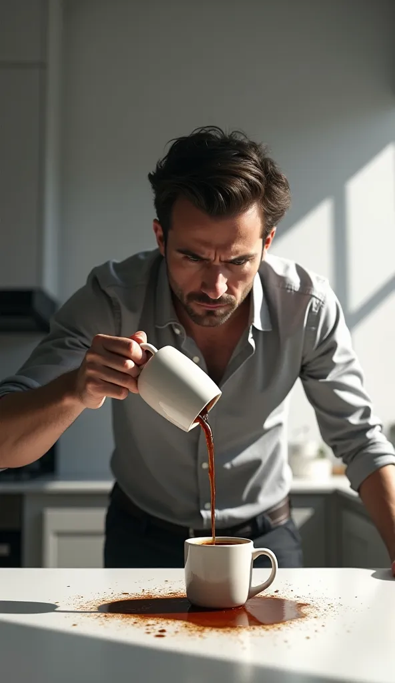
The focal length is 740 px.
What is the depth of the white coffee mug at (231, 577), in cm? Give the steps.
Opposite edges: (184, 571), (277, 571)
Physical size ~ 13.1 cm
Size in the image = 277 - 184 = 93 px
Distance = focal length * physical size / size in the image = 740 * 13.1 / 93 = 104.2 cm
